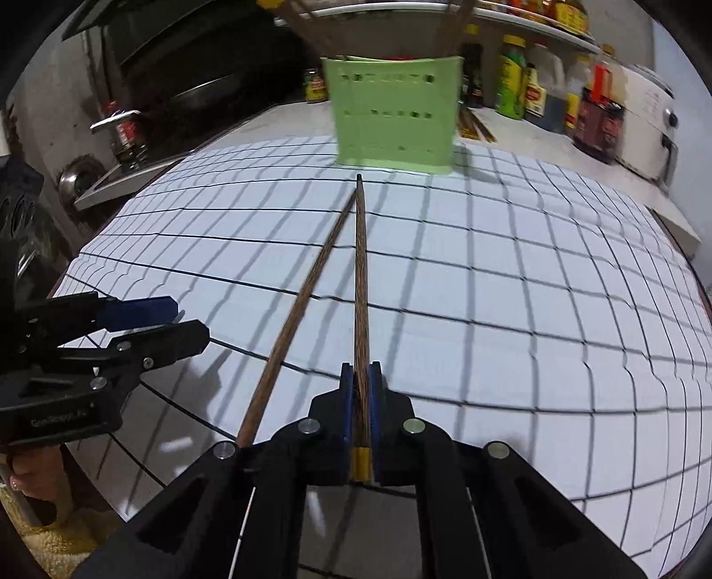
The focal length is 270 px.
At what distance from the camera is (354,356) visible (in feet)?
0.456

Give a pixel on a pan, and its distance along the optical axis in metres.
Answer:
(200, 93), 0.459 metres

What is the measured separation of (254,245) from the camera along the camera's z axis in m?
0.210

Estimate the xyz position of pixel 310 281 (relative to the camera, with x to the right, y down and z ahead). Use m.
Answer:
(-0.032, -0.015, 0.176)

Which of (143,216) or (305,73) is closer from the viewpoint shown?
(143,216)

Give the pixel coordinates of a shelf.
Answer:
(556, 33)

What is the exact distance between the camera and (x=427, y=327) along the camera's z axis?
0.488 feet

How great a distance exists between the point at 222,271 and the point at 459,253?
7.05 inches

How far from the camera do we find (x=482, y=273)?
17.2 centimetres

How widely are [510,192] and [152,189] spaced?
54.1 centimetres

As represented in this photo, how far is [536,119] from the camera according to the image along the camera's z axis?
18.28 inches

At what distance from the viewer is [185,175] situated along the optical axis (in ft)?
1.183

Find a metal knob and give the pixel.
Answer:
[74,180]

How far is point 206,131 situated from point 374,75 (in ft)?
2.084

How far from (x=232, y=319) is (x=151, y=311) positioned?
5.9cm

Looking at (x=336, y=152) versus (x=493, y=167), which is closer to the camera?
(x=493, y=167)

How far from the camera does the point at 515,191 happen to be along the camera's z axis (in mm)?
235

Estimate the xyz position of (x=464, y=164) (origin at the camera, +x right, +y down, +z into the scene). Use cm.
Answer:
(12.8, -17.2, 28.8)

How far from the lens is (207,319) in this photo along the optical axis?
165 mm

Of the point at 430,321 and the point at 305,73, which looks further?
the point at 305,73
